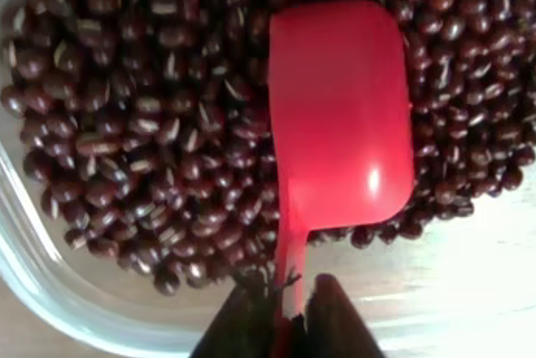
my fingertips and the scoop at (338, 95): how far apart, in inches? 1.6 inches.
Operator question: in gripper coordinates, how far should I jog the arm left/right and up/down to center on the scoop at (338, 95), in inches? Right by 0.4 inches / up by 1.2 inches.
